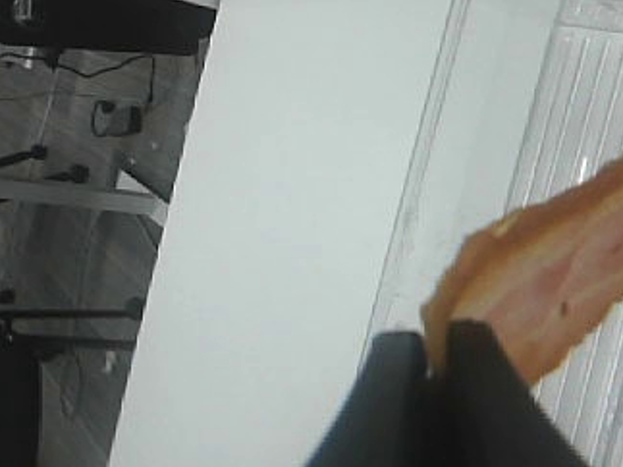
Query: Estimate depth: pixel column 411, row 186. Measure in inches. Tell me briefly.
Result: Depth: 15.3 inches.
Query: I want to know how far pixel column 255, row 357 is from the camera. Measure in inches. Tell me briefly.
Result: I'd say 21.5 inches.
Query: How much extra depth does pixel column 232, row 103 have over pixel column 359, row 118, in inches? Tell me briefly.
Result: Depth difference is 4.9 inches.
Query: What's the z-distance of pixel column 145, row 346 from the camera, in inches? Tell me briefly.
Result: It's roughly 26.5 inches from the lens.
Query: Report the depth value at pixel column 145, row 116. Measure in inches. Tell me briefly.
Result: I'd estimate 102.3 inches.
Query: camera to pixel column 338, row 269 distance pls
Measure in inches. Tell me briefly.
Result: Looks like 19.2 inches.
